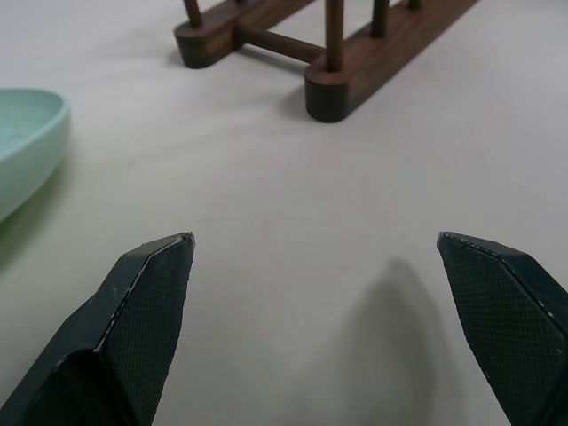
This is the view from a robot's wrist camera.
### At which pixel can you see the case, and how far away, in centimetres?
I can't see the case here.

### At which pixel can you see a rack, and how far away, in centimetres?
[354, 62], 16.8cm

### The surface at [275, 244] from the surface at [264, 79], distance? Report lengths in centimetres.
11.9cm

